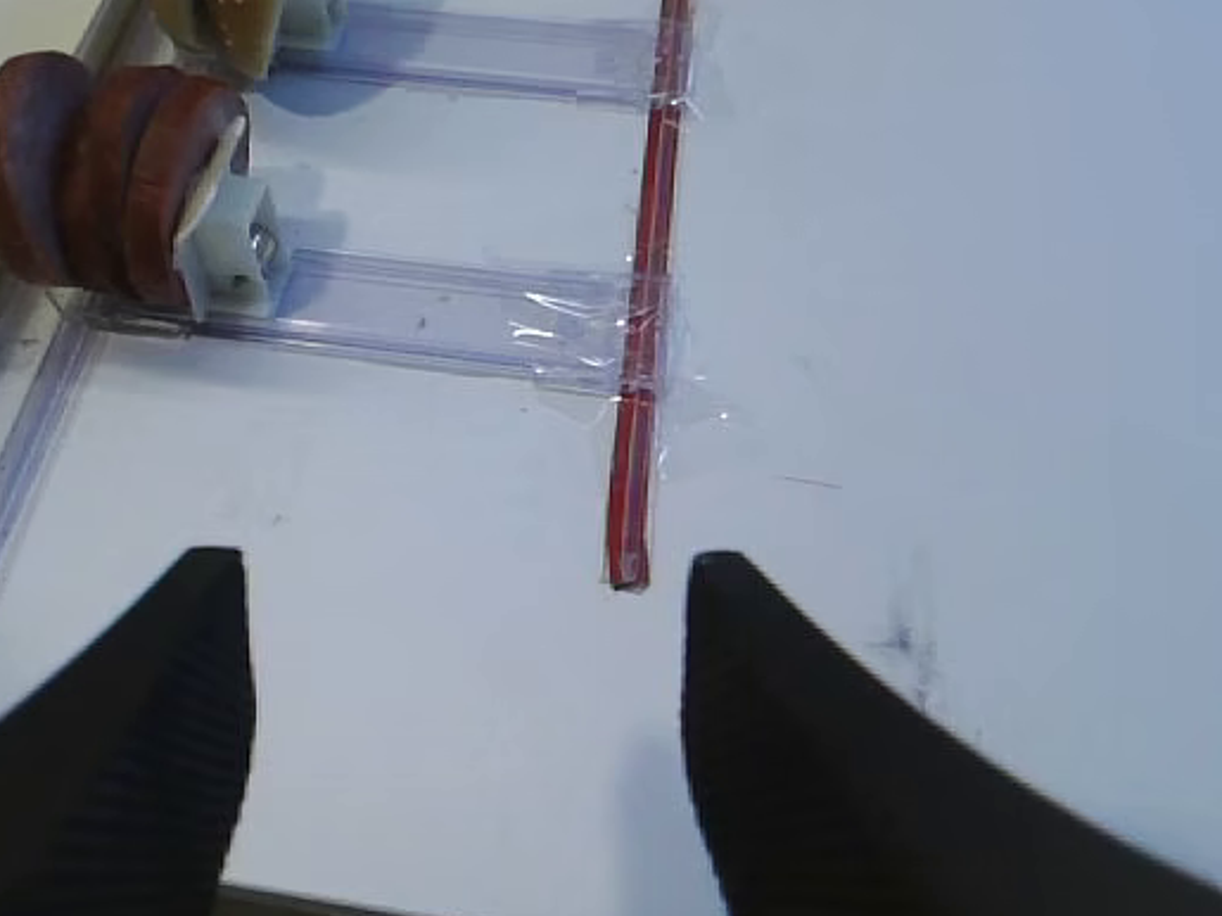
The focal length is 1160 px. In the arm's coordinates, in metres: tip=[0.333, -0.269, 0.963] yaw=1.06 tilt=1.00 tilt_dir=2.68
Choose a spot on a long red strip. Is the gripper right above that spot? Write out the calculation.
Long red strip: at (634, 461)
Spot straight below the gripper: (511, 910)
Offset right in the image: about 0.035 m
Offset up in the image: about 0.109 m
Image right, in the arm's axes = (cos(yaw), sin(yaw)) = (cos(1.06), sin(1.06)) = (0.489, 0.872)
Image up, in the arm's axes = (-sin(yaw), cos(yaw)) = (-0.872, 0.489)
Move = offset right * image right + offset up * image up = 0.035 * (0.489, 0.872) + 0.109 * (-0.872, 0.489) = (-0.078, 0.084) m
Target = tip + move = (0.333, -0.269) + (-0.078, 0.084) = (0.255, -0.185) m
Distance to move = sqrt((-0.078)^2 + 0.084^2) = 0.115 m
Lined up (within 0.02 m)? 0.115 >= 0.02, so no
